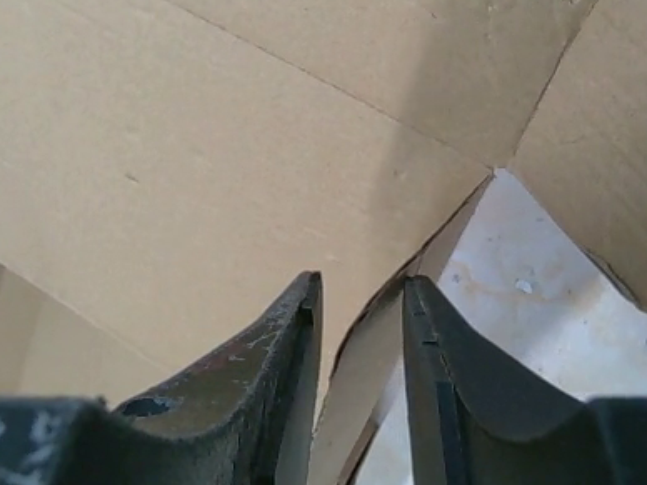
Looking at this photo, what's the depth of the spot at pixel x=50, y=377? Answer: ~16.2 inches
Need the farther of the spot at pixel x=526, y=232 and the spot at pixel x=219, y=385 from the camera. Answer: the spot at pixel x=526, y=232
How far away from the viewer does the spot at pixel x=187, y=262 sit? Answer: ~9.6 inches
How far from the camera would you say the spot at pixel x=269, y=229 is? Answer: ~8.3 inches
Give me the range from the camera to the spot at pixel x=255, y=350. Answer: ~3.8 inches
